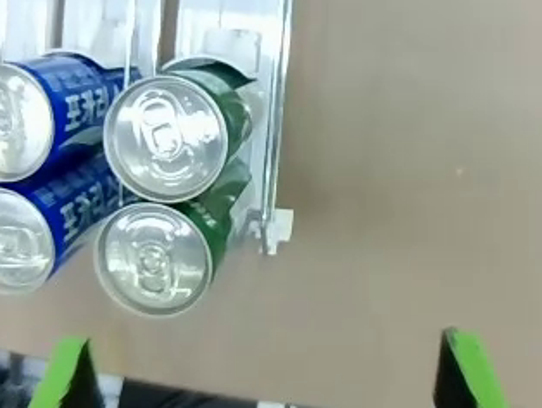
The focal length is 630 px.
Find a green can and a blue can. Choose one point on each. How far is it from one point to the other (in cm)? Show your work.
Green can: pixel (159, 251), depth ≈ 25.3 cm
Blue can: pixel (21, 230), depth ≈ 25.9 cm
Difference across the image ≈ 6.5 cm
Depth difference = 25.9 - 25.3 = 0.6 cm
Total distance = √(difference across the image² + depth difference²) = √(6.5² + 0.6²) = 6.5 cm
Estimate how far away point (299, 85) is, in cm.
37.8
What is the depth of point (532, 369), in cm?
39.9
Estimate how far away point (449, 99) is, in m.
0.37
